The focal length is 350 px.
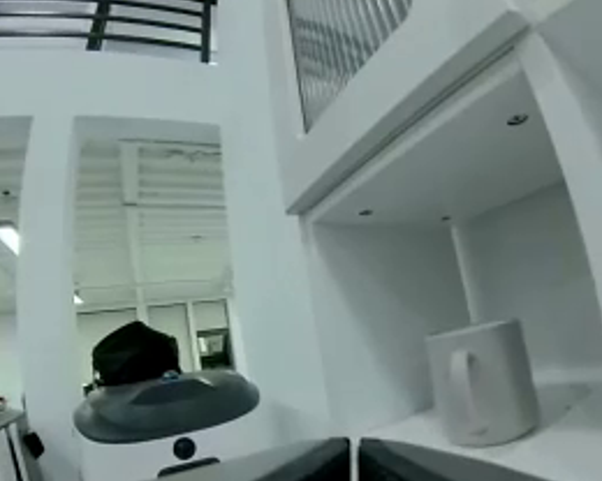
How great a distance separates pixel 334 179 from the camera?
32.0cm

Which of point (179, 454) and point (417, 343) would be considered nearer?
point (417, 343)

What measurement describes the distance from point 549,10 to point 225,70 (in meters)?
2.081

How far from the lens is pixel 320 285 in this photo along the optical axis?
36.2cm

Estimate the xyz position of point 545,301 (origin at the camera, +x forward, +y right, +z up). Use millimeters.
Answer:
(344, 286, -69)

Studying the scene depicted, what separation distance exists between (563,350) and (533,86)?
1.058 feet

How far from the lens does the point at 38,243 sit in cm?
141.5

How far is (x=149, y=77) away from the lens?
1915 millimetres

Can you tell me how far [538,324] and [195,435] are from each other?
0.773m

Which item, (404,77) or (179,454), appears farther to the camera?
(179,454)

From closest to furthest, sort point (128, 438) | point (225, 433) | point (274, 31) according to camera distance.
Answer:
point (274, 31) < point (128, 438) < point (225, 433)

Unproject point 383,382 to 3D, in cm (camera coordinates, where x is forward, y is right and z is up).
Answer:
(34.9, 8.6, -15.4)

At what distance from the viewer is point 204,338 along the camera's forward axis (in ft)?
18.824

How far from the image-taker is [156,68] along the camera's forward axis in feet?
6.396

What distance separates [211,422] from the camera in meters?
0.793

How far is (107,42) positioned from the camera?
2.213 metres

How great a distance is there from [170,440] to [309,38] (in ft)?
2.752

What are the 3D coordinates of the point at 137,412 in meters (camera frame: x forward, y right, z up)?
(0.741, -0.393, -0.390)

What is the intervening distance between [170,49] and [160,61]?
469 millimetres

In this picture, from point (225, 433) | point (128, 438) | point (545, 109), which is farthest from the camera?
point (225, 433)

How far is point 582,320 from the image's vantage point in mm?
300

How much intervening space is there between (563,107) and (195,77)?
2.255 m
